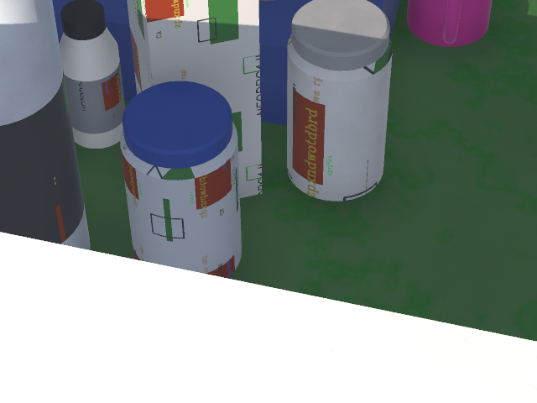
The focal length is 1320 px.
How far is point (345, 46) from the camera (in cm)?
83.8
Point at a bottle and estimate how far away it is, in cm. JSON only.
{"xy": [91, 75], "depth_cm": 92.2}
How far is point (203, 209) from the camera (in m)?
0.814
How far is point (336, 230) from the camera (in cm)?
91.3
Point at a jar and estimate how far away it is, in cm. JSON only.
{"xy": [183, 178], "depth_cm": 79.1}
